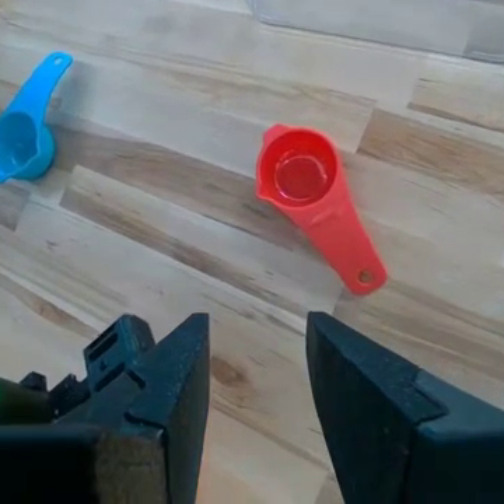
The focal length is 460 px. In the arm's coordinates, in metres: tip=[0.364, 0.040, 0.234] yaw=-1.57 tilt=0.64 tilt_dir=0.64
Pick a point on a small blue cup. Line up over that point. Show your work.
Small blue cup: pixel (20, 146)
Where the gripper would land: (372, 321)
Gap right in the image ~ -0.321 m
Gap up in the image ~ 0.171 m
Image right, in the arm's axes = (cos(yaw), sin(yaw)) = (cos(-1.57), sin(-1.57)) = (0.001, -1.000)
Image up, in the arm's axes = (-sin(yaw), cos(yaw)) = (1.000, 0.001)
Move = gap right * image right + gap up * image up = -0.321 * (0.001, -1.000) + 0.171 * (1.000, 0.001) = (0.171, 0.321) m
Target = tip + move = (0.364, 0.040) + (0.171, 0.321) = (0.535, 0.361) m
Distance to move = sqrt(0.171**2 + 0.321**2) = 0.364 m
Lined up already (within 0.02 m)? 0.364 >= 0.02, so no
